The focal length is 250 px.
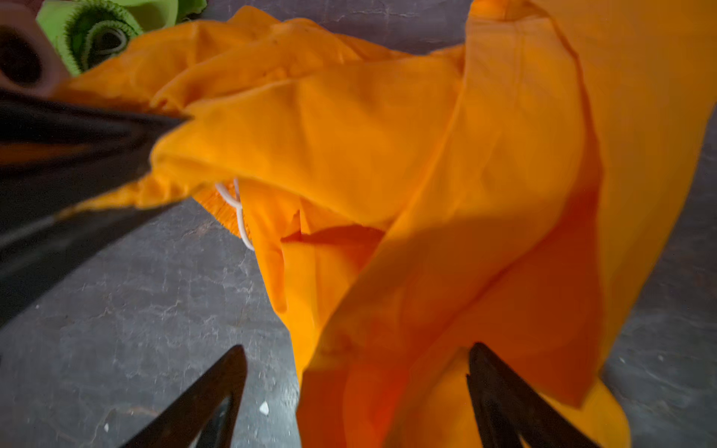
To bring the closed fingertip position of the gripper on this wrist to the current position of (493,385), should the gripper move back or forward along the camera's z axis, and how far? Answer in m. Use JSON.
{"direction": "back", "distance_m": 0.019}

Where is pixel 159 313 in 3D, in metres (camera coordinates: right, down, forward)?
(-0.202, 0.092, 0.260)

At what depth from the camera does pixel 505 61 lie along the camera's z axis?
106 millimetres

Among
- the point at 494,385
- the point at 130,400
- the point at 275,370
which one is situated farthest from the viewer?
the point at 130,400

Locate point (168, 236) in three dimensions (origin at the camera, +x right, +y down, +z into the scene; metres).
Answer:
(-0.202, 0.019, 0.273)

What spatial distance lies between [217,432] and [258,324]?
5.95 inches

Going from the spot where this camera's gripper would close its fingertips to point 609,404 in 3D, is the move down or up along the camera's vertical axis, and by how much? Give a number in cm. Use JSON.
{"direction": "down", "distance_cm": 4.9}

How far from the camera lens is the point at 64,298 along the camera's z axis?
308 millimetres

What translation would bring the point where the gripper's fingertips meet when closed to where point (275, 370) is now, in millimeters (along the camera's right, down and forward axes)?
(-66, 71, 119)

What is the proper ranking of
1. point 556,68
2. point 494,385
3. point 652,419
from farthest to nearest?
point 652,419, point 556,68, point 494,385

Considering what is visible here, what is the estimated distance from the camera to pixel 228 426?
0.274ft

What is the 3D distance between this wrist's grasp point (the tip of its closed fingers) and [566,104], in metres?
0.130

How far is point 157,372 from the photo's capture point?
0.249m

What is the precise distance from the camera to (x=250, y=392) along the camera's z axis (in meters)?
0.216

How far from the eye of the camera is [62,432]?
0.901 feet

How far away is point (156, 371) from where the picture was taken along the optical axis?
0.250 m

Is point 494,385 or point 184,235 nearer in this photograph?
point 494,385

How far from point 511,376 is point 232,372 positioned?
0.090 meters

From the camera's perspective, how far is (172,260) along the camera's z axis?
266mm

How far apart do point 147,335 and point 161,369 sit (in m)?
0.037

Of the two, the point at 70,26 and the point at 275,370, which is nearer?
the point at 275,370

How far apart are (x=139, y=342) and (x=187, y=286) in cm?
8.0

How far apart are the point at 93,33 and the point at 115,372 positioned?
13.51 inches

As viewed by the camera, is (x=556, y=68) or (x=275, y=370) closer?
(x=556, y=68)

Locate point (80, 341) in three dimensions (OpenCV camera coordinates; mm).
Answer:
(-314, 133, 288)

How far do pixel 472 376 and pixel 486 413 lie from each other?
1.1cm

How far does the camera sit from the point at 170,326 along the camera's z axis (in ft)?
0.830
